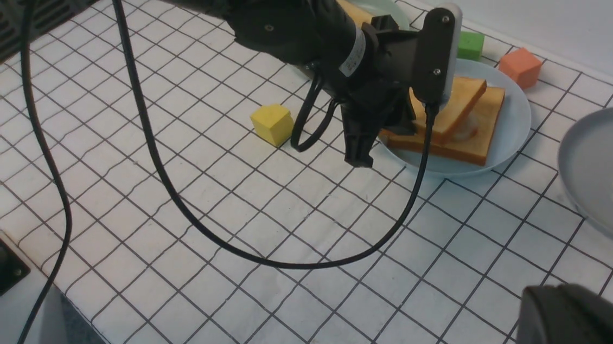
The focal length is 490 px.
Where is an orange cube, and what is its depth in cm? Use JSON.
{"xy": [519, 64], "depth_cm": 61.5}
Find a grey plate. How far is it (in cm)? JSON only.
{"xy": [589, 155], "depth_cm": 56.5}
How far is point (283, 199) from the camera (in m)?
0.575
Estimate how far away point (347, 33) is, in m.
0.368
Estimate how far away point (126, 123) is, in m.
0.670
